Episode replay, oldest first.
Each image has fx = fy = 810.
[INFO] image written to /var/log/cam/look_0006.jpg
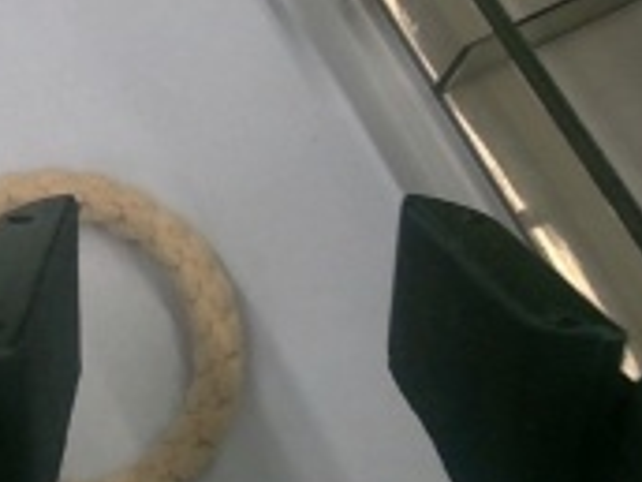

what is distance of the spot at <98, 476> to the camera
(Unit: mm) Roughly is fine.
123 millimetres.
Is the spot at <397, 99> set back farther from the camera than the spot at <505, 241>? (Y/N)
Y.
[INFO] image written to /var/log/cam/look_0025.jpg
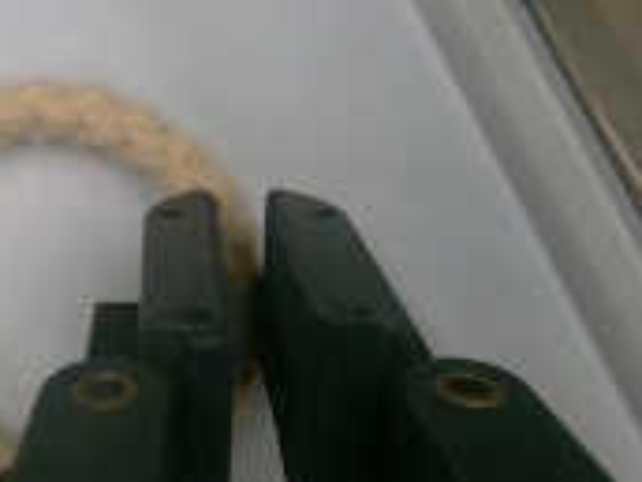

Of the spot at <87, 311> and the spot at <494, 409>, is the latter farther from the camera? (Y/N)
N.
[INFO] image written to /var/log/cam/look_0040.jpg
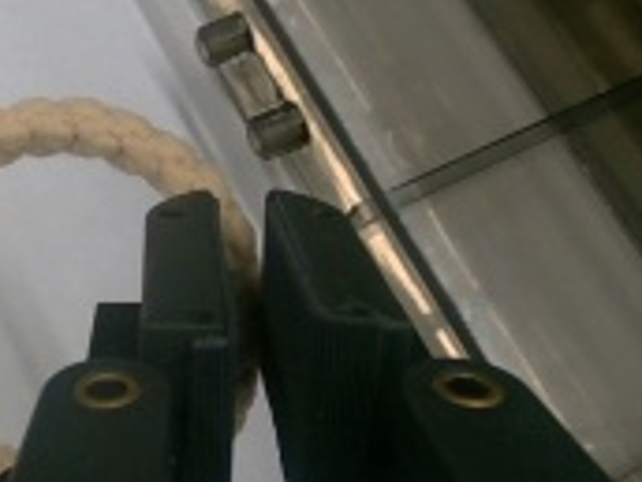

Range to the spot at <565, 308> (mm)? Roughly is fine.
196 millimetres.
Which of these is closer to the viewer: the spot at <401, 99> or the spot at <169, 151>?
The spot at <169, 151>.
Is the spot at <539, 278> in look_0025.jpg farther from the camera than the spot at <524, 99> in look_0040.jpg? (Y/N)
N.
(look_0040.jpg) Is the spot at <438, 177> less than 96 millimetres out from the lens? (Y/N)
N.
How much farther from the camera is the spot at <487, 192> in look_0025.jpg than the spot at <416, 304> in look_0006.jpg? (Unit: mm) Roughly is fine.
28 millimetres.
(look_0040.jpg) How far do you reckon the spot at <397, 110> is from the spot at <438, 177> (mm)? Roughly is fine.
20 millimetres.
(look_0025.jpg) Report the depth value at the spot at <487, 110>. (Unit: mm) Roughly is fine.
125 millimetres.
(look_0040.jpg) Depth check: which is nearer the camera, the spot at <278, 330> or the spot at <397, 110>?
The spot at <278, 330>.
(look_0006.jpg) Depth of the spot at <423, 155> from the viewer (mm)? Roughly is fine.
152 millimetres.
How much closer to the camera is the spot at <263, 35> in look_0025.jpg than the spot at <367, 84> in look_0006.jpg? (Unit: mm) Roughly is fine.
35 millimetres.
